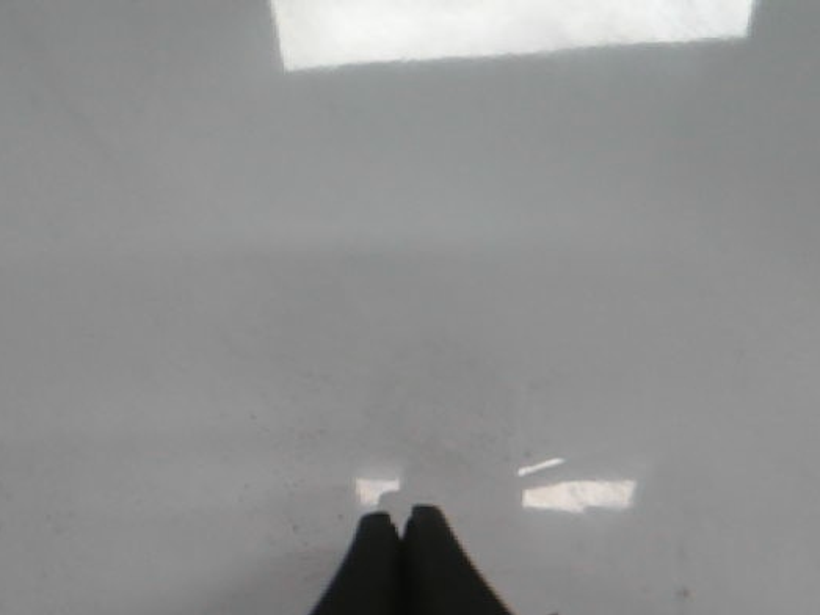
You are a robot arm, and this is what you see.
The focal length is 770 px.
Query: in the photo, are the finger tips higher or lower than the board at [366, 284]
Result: lower
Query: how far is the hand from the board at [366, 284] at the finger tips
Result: 5.5 cm
